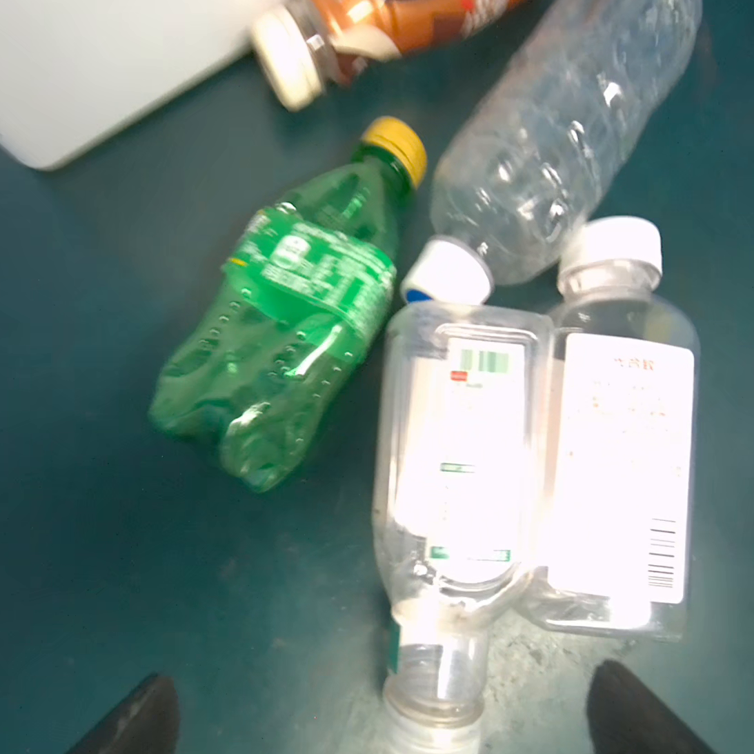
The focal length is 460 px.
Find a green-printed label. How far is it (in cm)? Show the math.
Pixel: (298, 258)
Opposite edges: (238, 247), (387, 307)
Apparent size = sqrt((387 - 238)^2 + (307 - 247)^2) = 161 px
Real size: about 6.6 cm
Depth = focal length * real size / apparent size = 460 * 6.6 / 161 = 18.9 cm
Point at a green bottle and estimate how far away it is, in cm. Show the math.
Pixel: (252, 379)
Opposite edges: (214, 446), (404, 124)
Apparent size = sqrt((404 - 214)^2 + (446 - 124)^2) = 374 px
Real size: about 15.1 cm
Depth = focal length * real size / apparent size = 460 * 15.1 / 374 = 18.6 cm
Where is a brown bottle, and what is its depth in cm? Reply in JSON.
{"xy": [353, 16], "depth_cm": 19.0}
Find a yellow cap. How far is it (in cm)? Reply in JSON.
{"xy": [390, 134], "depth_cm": 20.0}
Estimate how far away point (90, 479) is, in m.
0.205
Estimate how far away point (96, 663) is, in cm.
19.9
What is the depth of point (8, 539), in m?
0.201
